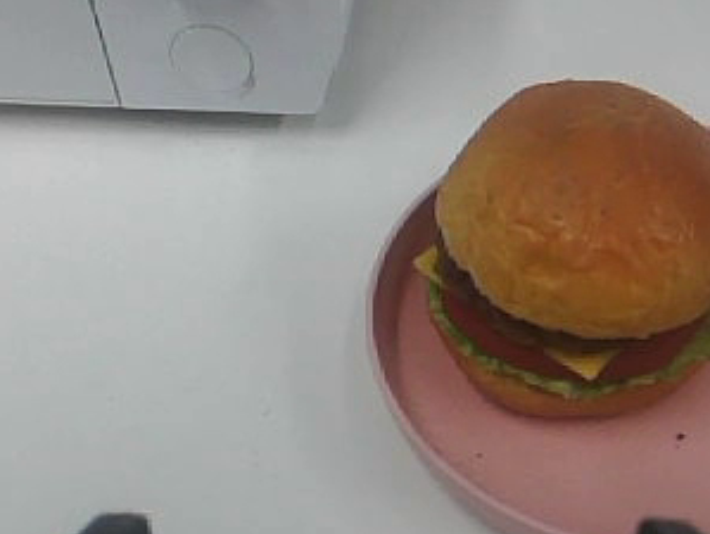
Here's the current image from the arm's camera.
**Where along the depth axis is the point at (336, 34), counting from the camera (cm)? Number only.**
51.6

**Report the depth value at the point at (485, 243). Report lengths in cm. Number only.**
37.3

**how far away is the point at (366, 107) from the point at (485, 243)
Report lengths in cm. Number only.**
18.0

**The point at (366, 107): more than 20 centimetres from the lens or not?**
Yes.

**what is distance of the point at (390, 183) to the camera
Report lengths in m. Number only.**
0.502

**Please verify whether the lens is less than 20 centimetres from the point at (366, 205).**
No.

